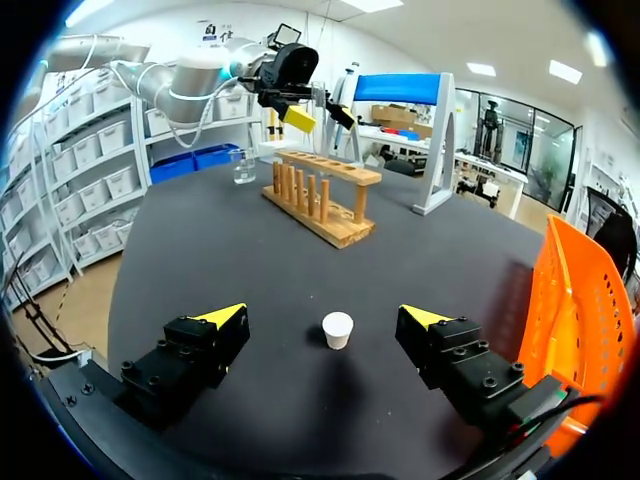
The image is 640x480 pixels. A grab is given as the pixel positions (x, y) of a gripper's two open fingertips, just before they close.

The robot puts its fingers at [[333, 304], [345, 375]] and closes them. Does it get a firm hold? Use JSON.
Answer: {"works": true}

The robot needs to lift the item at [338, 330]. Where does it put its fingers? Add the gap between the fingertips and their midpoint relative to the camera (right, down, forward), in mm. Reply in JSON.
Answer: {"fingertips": [[309, 334], [363, 339]], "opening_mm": 42, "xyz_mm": [9, 79, 148]}

